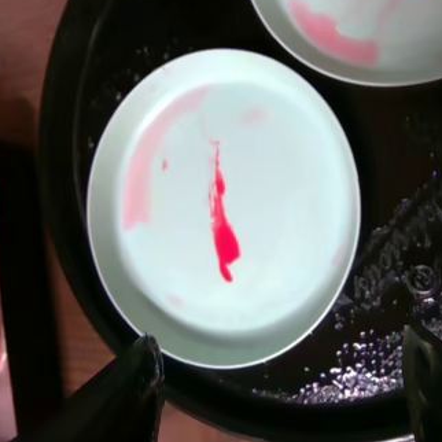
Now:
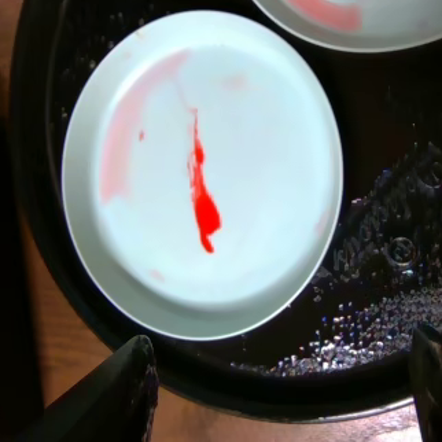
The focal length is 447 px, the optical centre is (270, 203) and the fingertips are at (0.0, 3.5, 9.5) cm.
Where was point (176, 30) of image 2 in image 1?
[198, 67]
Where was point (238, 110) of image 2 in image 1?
[257, 142]
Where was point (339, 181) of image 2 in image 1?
[357, 212]
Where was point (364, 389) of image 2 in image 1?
[386, 418]
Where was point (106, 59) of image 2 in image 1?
[132, 92]
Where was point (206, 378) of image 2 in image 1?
[228, 404]
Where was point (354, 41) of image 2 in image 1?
[372, 75]
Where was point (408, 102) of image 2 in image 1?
[426, 132]
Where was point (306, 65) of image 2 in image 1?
[322, 99]
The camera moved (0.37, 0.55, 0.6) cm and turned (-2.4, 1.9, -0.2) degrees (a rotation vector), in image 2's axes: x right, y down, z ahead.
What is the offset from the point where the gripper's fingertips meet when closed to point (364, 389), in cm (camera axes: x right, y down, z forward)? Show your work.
In image 1: (386, 418)
Lens distortion: small
With the camera's turn undone = (386, 418) rotated by (2.4, -1.9, 0.2) degrees = (368, 394)
Shift in y = 394 - 389 = 5 px, too small to triangulate
Estimated depth: about 22.9 cm
Right of the camera = (x - centre x) * depth / focal length = (364 - 270) * 22.9 / 447 = 4.8 cm
Down from the camera = (y - centre y) * depth / focal length = (389 - 203) * 22.9 / 447 = 9.5 cm
From the fingertips = (right, down, depth) - fingertips = (4.8, 9.5, 22.9) - (0.0, 3.5, 9.5) = (4.8, 6.0, 13.4) cm
Would closing now pinch that exact spot? no
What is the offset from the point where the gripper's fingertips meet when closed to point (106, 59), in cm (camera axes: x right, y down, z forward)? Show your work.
In image 1: (132, 92)
Lens distortion: small, but the parallax is too slight for a reliable depth
Estimated depth: about 27.3 cm
Right of the camera = (x - centre x) * depth / focal length = (106 - 270) * 27.3 / 447 = -10.0 cm
Down from the camera = (y - centre y) * depth / focal length = (59 - 203) * 27.3 / 447 = -8.8 cm
From the fingertips = (right, down, depth) - fingertips = (-10.0, -8.8, 27.3) - (0.0, 3.5, 9.5) = (-10.0, -12.3, 17.8) cm
Would closing now pinch that exact spot? no
